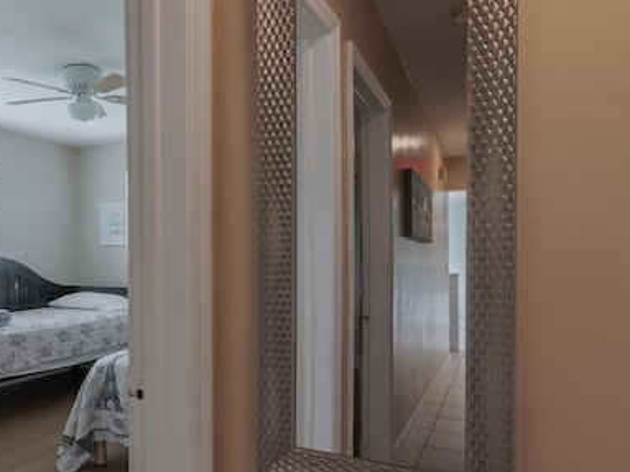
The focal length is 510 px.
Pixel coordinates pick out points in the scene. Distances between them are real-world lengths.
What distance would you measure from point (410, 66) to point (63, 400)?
405cm

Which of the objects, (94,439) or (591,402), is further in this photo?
(94,439)

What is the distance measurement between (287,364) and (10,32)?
2.73 metres

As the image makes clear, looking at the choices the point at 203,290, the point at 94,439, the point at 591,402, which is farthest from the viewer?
the point at 94,439

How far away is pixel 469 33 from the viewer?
797mm

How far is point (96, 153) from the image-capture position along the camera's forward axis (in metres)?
5.36

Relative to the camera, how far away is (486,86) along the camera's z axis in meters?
0.78

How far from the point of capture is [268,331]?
0.87 metres

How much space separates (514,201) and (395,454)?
0.43m

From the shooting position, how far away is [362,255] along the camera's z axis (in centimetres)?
90

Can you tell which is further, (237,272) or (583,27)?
(237,272)

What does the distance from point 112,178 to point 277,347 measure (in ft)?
16.3

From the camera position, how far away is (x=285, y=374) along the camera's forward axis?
856 mm

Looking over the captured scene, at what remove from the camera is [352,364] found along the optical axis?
896 mm

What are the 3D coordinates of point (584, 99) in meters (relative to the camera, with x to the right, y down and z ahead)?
(0.35, -0.18, 0.75)

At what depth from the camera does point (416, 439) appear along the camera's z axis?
82 cm

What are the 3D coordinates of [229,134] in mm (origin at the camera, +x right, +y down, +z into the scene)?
(-159, -184, 922)

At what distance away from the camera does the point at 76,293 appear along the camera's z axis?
4.90 m

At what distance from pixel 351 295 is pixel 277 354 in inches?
6.5

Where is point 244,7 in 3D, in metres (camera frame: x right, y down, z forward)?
(-0.13, -0.40, 0.92)

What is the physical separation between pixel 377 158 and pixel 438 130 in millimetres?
109

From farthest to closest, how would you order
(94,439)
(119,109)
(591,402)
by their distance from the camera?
(119,109), (94,439), (591,402)
